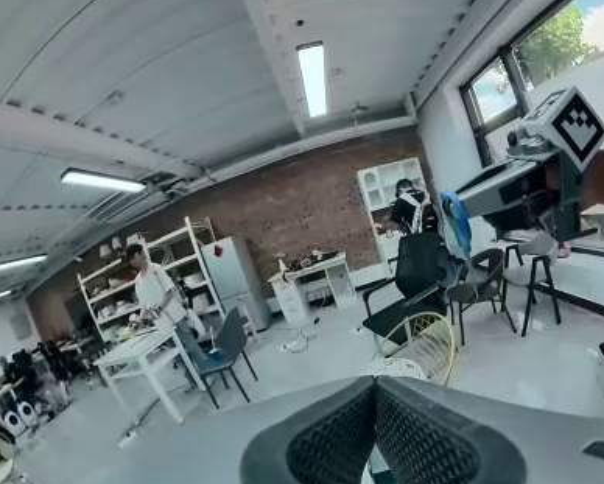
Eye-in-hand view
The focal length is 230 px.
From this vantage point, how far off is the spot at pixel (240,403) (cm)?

I'd say 204.2 centimetres.

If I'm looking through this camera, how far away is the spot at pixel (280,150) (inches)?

149.0 inches.

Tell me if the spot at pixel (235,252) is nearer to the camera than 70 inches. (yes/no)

no

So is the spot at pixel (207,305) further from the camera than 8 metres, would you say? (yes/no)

no

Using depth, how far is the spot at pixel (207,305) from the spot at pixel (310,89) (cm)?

Looks like 362.2 centimetres.

